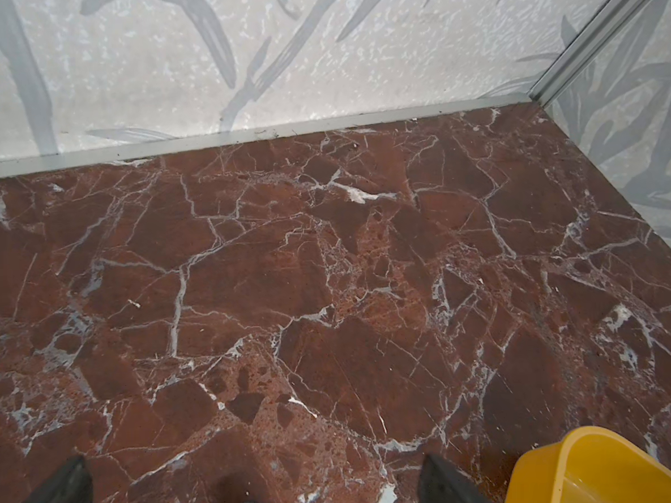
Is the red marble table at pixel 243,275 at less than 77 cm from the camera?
Yep.
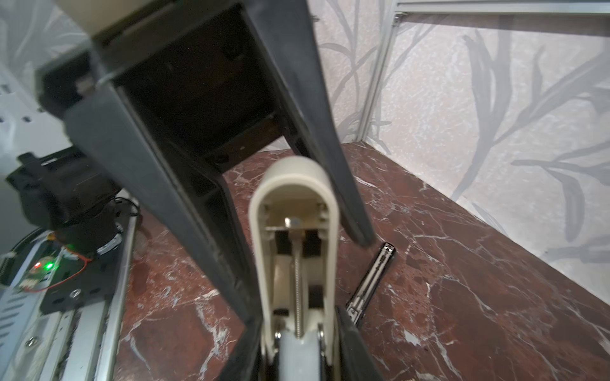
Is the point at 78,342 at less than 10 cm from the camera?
Nope.
